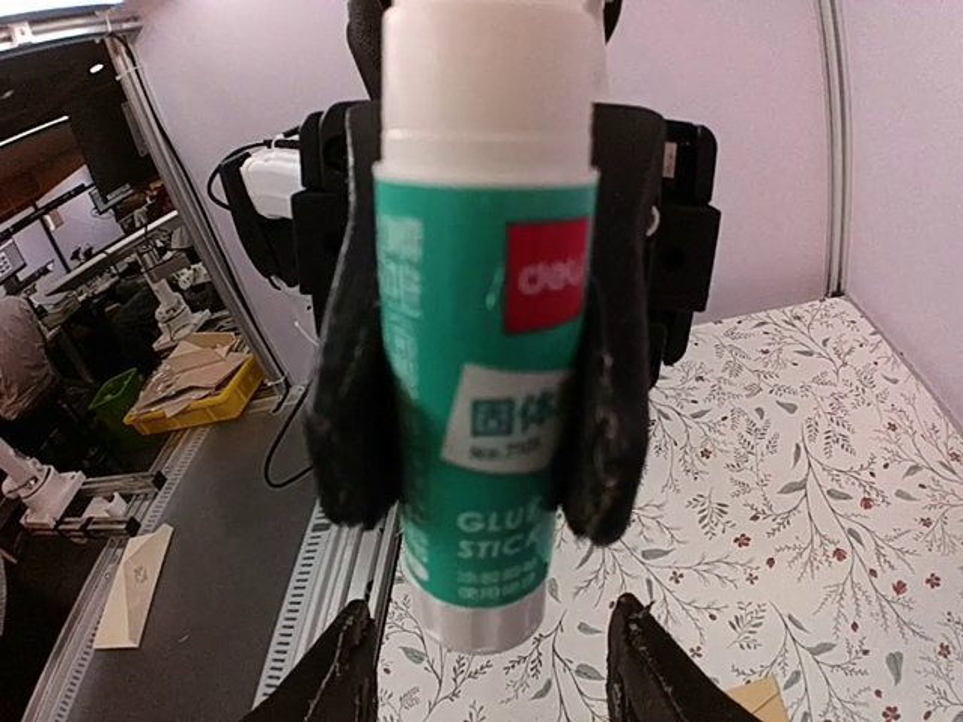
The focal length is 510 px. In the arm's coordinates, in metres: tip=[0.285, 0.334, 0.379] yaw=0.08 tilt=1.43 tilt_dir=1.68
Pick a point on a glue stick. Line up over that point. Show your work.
Glue stick: pixel (486, 179)
Where the gripper would land: (490, 620)
Gap right in the picture ≈ 0.021 m
Gap up in the picture ≈ -0.012 m (as if seen from straight overhead; perspective puts the point's pixel above the landing spot)
Picture right, in the arm's axes = (cos(yaw), sin(yaw)) = (cos(0.08), sin(0.08)) = (0.997, 0.080)
Picture up, in the arm's axes = (-sin(yaw), cos(yaw)) = (-0.080, 0.997)
Move = gap right × picture right + gap up × picture up = 0.021 × (0.997, 0.080) + (-0.012) × (-0.080, 0.997) = (0.022, -0.010) m
Target = tip + move = (0.285, 0.334) + (0.022, -0.010) = (0.307, 0.324) m
Distance to move = √(0.022² + (-0.010)²) = 0.024 m
Lined up to begin with (within 0.02 m)? 0.024 ≥ 0.02, so no
